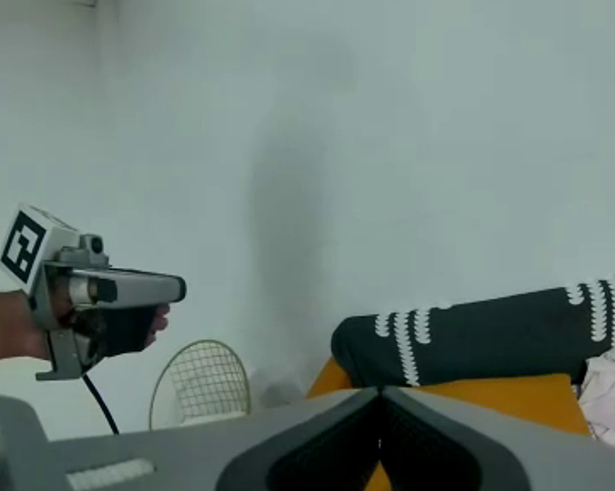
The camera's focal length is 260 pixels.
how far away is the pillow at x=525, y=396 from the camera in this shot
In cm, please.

49.9 cm

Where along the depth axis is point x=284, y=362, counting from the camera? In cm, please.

113.8 cm

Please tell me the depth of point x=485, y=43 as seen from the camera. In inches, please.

20.1 in

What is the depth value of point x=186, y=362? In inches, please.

52.5 in

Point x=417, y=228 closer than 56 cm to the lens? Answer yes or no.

No

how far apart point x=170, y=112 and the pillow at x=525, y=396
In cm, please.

172.6 cm

